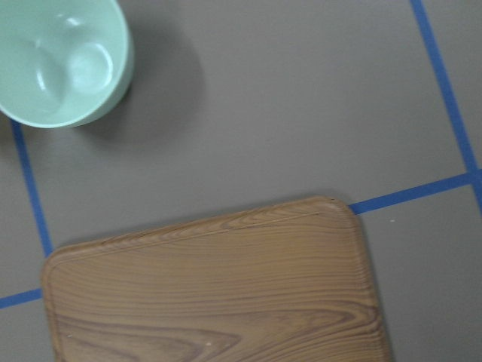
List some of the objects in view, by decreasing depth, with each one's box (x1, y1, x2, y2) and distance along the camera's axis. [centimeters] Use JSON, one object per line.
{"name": "light green bowl", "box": [0, 0, 134, 128], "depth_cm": 34.0}
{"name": "wooden tray", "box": [42, 197, 389, 362], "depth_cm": 30.8}

